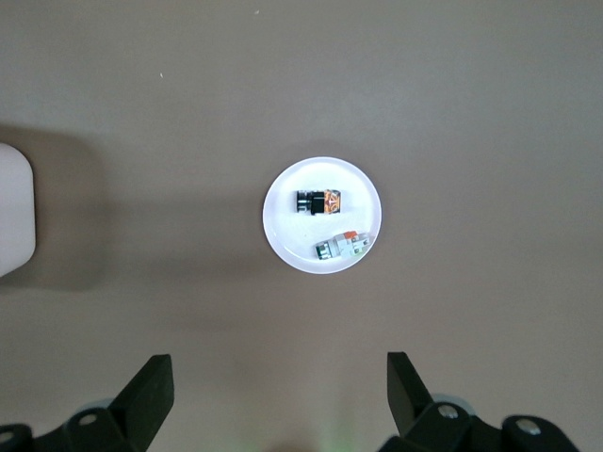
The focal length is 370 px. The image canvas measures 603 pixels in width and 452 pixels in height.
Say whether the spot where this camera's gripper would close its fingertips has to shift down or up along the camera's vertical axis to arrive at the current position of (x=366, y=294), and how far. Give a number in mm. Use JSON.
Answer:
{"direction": "down", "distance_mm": 53}

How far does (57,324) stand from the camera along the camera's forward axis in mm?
618

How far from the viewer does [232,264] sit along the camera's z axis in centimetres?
60.1

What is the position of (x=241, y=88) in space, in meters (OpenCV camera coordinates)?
(-0.093, -0.208, 0.545)

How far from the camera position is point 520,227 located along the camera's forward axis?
1.948ft

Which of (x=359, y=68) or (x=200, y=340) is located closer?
(x=359, y=68)

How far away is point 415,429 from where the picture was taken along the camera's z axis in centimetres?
9.8

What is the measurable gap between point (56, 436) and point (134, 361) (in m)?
0.60

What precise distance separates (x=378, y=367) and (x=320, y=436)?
0.17 m

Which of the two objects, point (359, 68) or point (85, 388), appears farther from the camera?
point (85, 388)

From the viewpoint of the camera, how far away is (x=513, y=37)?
535 mm

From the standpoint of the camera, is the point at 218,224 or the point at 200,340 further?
the point at 200,340

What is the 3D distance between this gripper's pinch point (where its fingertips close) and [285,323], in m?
0.47

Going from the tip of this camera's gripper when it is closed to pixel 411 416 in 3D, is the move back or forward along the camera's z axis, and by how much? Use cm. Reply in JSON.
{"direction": "back", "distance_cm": 4.8}

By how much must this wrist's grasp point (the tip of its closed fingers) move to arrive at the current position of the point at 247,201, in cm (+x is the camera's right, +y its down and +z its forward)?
(-7.9, -10.2, 41.6)

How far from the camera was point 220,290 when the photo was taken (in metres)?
0.61

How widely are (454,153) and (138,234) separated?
521mm

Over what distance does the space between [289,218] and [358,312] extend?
199 millimetres

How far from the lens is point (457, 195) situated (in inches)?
22.91

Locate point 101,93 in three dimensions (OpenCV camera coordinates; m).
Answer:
(-0.305, -0.202, 0.544)

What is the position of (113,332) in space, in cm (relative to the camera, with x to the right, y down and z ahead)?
(-32.7, 18.1, 62.3)

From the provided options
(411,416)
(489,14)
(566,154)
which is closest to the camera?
(411,416)

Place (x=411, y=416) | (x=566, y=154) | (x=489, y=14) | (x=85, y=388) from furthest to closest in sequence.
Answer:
(x=85, y=388), (x=566, y=154), (x=489, y=14), (x=411, y=416)

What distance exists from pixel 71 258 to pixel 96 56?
0.32 meters

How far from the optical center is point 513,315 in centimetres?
62.5

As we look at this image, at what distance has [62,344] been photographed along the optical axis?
62.6 centimetres

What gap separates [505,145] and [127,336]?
0.70 meters
